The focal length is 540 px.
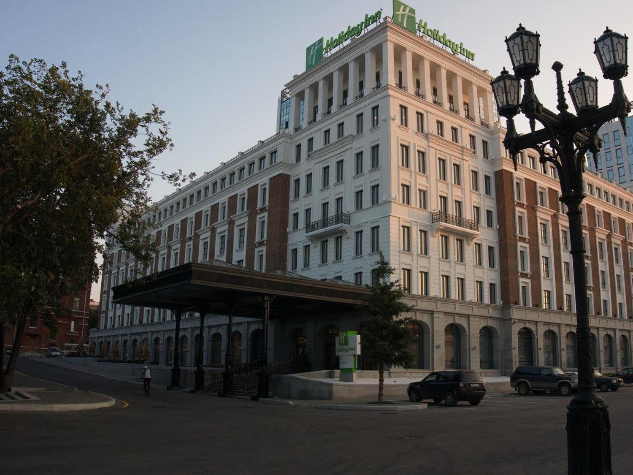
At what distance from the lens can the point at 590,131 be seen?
839cm

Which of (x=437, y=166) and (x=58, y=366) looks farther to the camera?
(x=58, y=366)

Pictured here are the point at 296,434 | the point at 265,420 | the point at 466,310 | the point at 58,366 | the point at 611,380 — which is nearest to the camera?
the point at 296,434

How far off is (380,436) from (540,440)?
4181 mm

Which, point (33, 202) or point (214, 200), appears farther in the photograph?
point (214, 200)

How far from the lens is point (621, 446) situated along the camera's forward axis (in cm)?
1213

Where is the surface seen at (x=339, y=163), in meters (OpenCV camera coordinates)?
(2.00, -6.21, 45.42)

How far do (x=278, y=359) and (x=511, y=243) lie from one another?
22.3 metres

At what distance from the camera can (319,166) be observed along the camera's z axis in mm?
47142

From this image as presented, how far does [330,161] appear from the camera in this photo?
46.1 m

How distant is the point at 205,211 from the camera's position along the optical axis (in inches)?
2500

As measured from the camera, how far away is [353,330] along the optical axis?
36425mm

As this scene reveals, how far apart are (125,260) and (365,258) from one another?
51.7 metres

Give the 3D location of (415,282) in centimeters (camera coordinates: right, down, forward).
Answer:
(730, 333, 3962)

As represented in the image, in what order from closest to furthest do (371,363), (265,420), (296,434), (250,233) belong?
(296,434) < (265,420) < (371,363) < (250,233)

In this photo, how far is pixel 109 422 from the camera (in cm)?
1765

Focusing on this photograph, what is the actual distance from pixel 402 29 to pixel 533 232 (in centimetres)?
2193

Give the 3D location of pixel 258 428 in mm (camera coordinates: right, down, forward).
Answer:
(-1812, 5959, 17004)

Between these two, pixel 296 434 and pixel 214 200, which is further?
pixel 214 200

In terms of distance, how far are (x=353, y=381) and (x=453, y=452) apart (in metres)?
18.6

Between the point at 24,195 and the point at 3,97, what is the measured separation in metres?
4.18

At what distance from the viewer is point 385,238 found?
1533 inches

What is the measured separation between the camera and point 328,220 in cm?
4339
